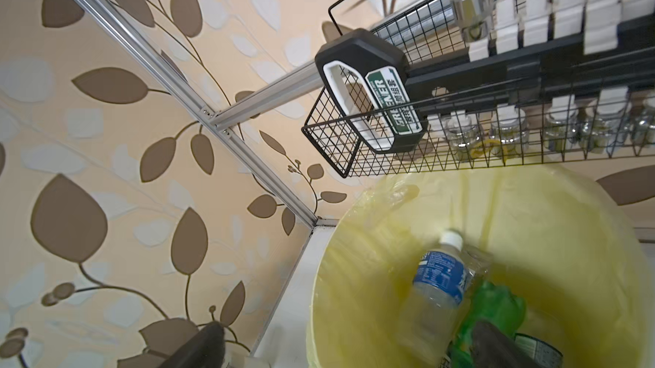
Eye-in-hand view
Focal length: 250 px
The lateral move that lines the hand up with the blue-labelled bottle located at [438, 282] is 5.0 inches right.
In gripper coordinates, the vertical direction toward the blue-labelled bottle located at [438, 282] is down.
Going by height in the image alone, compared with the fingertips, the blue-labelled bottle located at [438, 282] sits higher.
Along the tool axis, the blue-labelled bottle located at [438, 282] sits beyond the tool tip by 7.5 inches.
